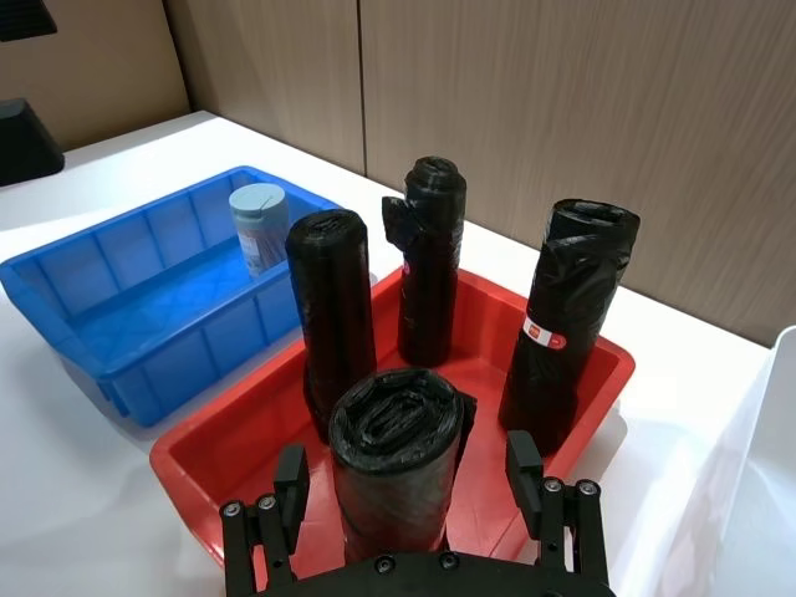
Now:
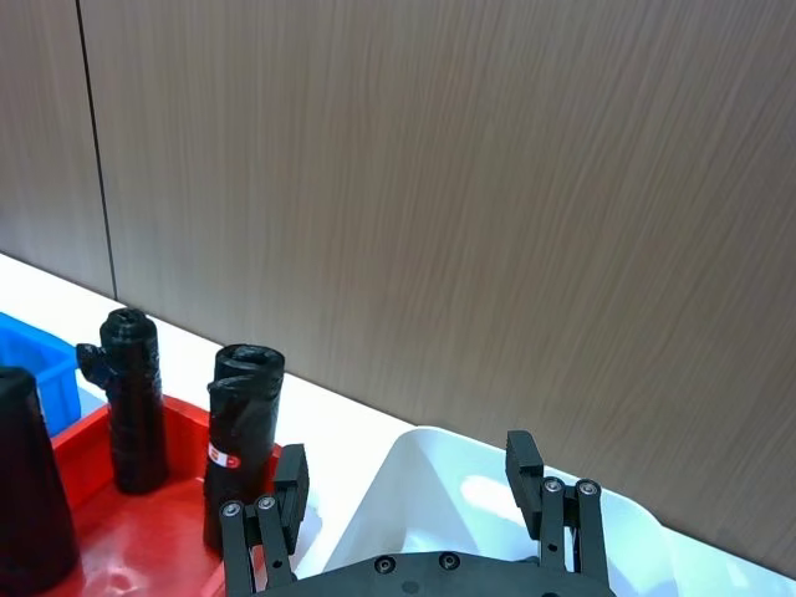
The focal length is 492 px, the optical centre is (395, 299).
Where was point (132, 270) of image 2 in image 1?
[385, 143]
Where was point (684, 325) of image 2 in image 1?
out of view
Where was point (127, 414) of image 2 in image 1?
[425, 280]
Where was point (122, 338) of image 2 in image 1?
[431, 190]
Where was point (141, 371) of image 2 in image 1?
[448, 230]
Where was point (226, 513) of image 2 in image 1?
on the gripper
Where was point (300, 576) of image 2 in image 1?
[610, 481]
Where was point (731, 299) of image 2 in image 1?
out of view
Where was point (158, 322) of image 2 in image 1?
hidden
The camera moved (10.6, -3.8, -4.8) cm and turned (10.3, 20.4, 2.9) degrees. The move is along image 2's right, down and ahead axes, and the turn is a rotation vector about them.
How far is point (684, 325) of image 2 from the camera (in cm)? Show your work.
In image 1: out of view, so can't triangulate
Estimated depth ≈ 38.7 cm
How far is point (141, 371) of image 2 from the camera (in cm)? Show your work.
In image 1: (448, 230)
Lens distortion: small
Without the rotation = (448, 230) rotated by (-10.3, -20.4, -2.9) degrees = (269, 321)
Disparity in x = 269 - 141 = 128 px
Pixels from centre = 269 - 395 = -126 px
Depth = (focal length × move right - pixels from centre × move ahead) / disparity = (492 × 10.6 - (-126) × (-4.8)) / 128 = (5215.2 - 604.8) / 128 = 4610.4 / 128 = 36.0 cm
